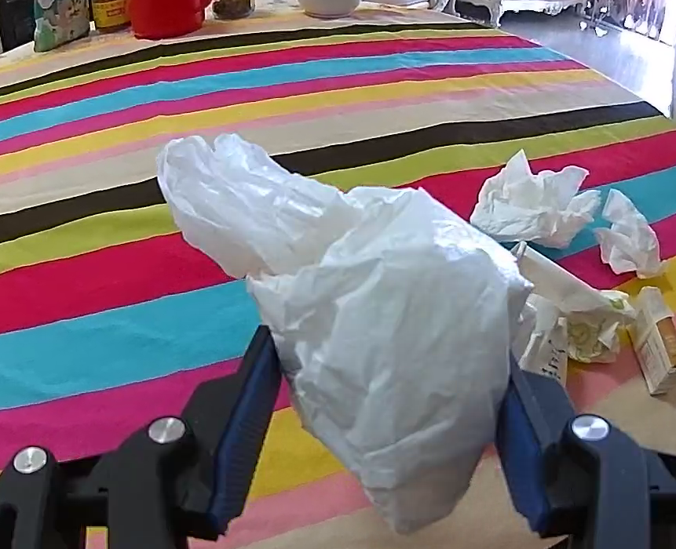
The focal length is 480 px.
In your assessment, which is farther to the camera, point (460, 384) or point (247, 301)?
point (247, 301)

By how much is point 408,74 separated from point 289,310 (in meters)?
0.586

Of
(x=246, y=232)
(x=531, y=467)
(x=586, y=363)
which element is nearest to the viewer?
(x=531, y=467)

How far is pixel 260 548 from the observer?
0.653ft

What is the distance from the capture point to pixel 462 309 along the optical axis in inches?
3.74

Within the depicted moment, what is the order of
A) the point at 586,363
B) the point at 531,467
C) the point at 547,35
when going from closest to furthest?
1. the point at 531,467
2. the point at 586,363
3. the point at 547,35

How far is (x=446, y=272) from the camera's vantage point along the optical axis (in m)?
0.097

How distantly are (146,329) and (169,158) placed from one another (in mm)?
185

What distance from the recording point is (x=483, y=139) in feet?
1.575

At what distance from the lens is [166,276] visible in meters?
0.330

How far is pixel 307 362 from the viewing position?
0.104m

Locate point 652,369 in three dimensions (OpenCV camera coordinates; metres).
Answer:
(0.193, 0.065, 0.253)

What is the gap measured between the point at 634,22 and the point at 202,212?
570.3 cm

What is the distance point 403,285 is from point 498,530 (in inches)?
6.88

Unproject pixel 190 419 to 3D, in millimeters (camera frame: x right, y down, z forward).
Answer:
(-28, 28, 86)

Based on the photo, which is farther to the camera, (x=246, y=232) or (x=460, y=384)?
(x=246, y=232)

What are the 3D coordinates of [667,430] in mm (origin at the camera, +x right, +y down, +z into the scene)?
(194, 101, 232)

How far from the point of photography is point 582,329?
0.262 meters

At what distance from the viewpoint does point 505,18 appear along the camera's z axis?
3.786 m

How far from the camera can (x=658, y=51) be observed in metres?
3.674

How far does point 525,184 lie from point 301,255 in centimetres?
27.9

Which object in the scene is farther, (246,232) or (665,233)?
(665,233)

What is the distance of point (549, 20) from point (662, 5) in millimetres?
1330
